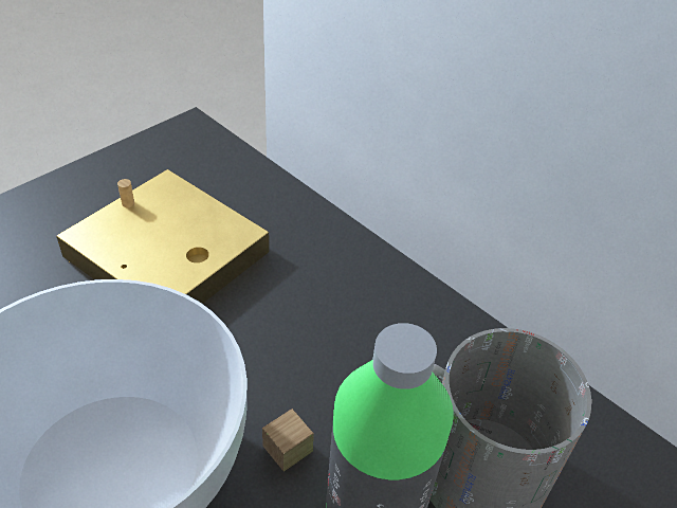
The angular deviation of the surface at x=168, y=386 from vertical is 42°.
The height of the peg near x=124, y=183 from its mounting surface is 2cm.
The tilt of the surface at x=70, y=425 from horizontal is 0°.
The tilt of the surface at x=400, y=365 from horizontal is 1°.
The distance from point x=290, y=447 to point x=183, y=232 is 22cm.
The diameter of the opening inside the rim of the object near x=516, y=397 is 8cm.
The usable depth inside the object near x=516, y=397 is 10cm.
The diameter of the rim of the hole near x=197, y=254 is 2cm.
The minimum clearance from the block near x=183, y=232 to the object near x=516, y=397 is 18cm.
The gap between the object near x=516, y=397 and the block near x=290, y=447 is 6cm.
